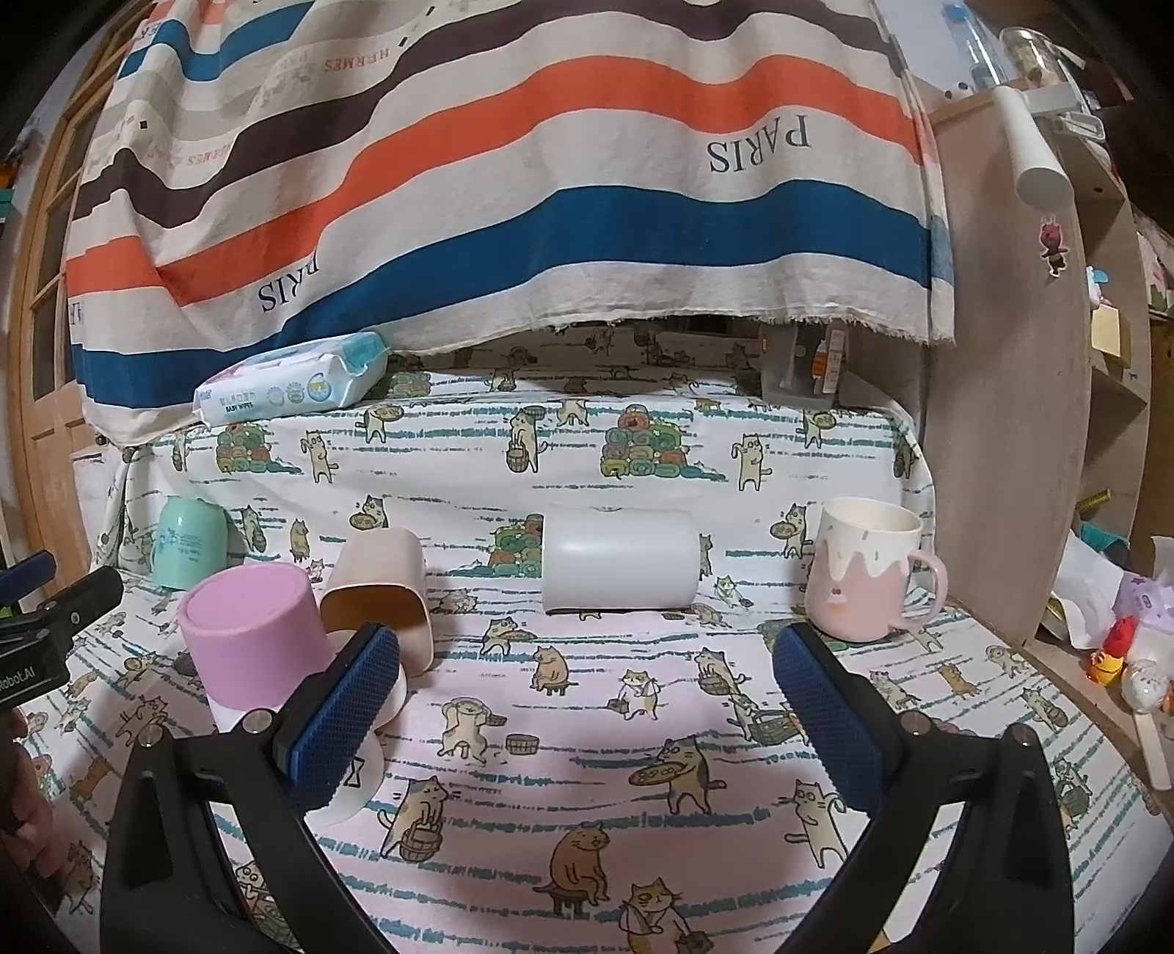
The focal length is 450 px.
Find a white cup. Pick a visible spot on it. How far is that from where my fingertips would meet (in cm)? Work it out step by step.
Where the fingertips would meet: at (590, 619), depth ≈ 12.9 cm
White cup: at (621, 558), depth ≈ 30.4 cm
Forward = object depth - fingertip depth = 30.4 - 12.9 = 17.5 cm
Right of the fingertips ≈ 2.2 cm
Down from the fingertips ≈ 0.6 cm
Total distance = sqrt(forward^2 + right^2 + down^2) = sqrt(17.5^2 + 2.2^2 + 0.6^2) = 17.6 cm
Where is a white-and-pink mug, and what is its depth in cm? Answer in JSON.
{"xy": [866, 541], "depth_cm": 25.6}
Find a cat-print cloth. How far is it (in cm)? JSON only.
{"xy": [588, 783], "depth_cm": 18.1}
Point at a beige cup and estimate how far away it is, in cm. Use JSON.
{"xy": [376, 577], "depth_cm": 24.1}
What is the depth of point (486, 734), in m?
0.210
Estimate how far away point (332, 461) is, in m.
0.363
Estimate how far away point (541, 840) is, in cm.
14.7
